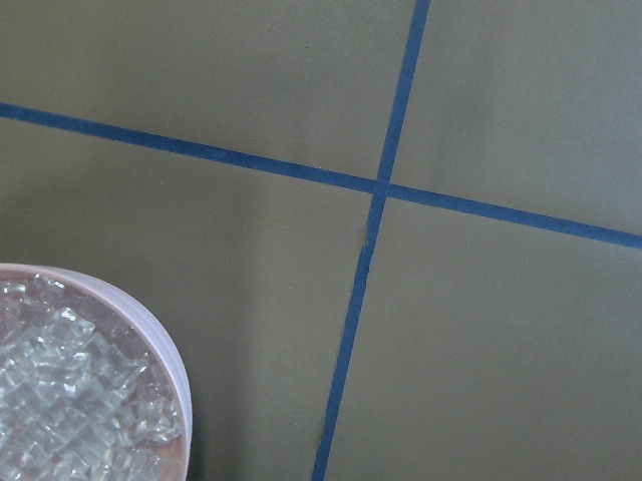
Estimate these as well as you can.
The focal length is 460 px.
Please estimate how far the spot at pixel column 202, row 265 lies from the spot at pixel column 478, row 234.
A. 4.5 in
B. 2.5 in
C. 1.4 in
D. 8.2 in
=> D. 8.2 in
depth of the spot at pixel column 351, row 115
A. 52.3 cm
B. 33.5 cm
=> B. 33.5 cm
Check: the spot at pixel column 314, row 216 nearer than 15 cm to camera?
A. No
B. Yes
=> A. No
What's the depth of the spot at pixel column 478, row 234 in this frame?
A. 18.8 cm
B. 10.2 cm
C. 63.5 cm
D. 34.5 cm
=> D. 34.5 cm
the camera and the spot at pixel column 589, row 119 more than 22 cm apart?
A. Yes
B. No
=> A. Yes
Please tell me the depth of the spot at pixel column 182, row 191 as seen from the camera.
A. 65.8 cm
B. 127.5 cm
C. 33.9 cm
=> C. 33.9 cm
